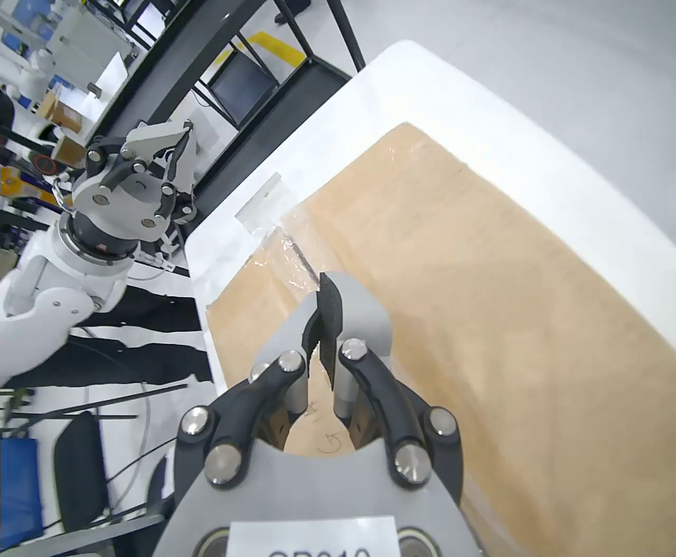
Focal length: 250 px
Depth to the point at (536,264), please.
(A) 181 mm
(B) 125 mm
B

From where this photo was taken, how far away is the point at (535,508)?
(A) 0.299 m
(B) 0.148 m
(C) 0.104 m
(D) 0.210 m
C

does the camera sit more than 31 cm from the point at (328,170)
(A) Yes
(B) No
A

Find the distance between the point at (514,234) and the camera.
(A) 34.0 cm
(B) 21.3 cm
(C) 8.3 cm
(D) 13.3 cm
D

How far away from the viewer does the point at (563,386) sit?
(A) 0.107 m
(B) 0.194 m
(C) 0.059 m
A

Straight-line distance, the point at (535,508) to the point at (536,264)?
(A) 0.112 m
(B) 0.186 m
A

